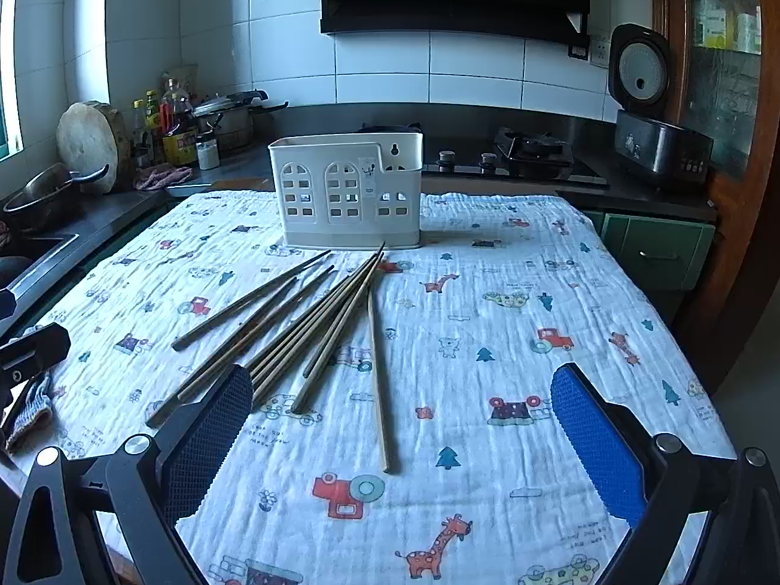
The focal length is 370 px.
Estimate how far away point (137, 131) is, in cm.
86.3
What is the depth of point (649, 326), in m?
0.331
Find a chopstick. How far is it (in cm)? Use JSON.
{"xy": [248, 298], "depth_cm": 38.1}
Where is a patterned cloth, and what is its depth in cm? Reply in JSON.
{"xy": [490, 530], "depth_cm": 17.6}
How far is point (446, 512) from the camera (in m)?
0.189
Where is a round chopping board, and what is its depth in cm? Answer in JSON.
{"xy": [98, 122], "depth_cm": 69.7}
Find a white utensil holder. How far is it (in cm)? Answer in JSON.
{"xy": [347, 192], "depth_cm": 45.1}
